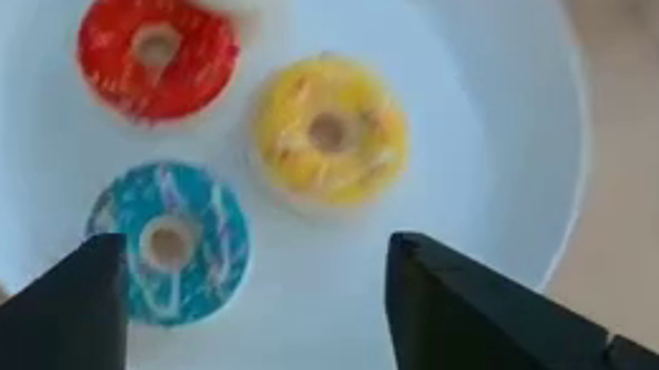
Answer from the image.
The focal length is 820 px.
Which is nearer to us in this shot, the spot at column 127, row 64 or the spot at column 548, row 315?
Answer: The spot at column 548, row 315
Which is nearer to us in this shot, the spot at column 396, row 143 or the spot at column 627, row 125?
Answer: The spot at column 396, row 143
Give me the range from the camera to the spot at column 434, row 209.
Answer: ~27.0 centimetres
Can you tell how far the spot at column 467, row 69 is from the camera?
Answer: ~28.4 centimetres
